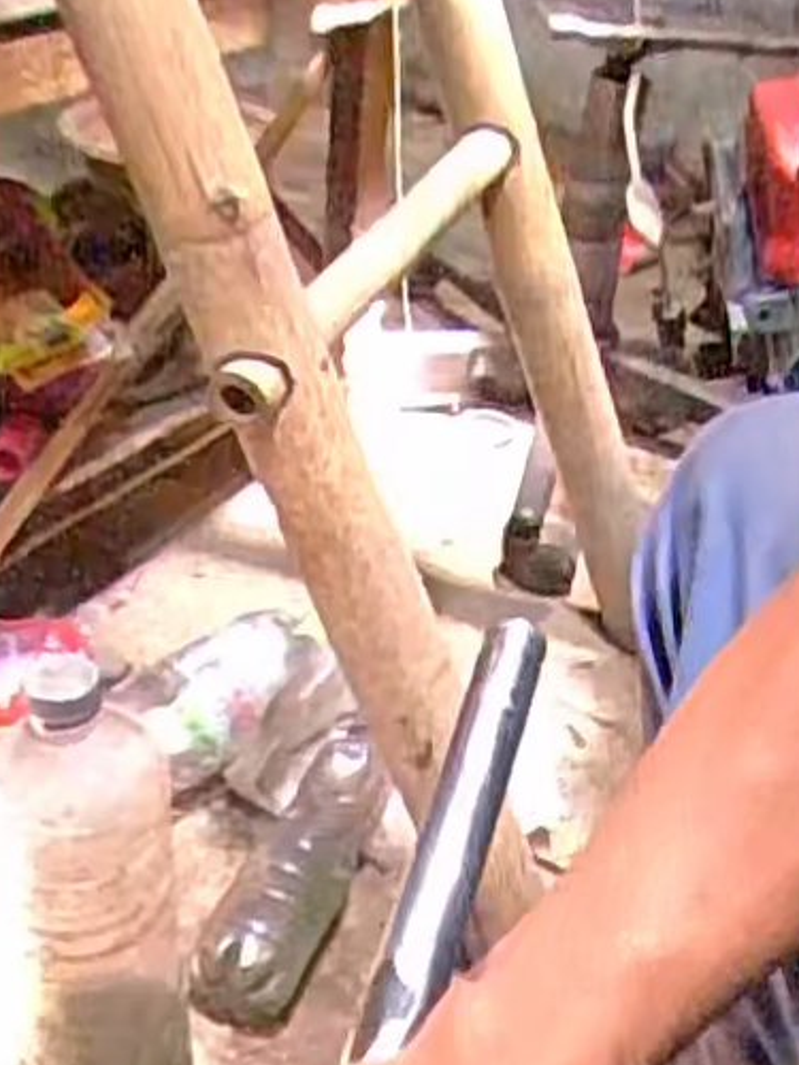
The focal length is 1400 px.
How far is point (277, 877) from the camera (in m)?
0.861
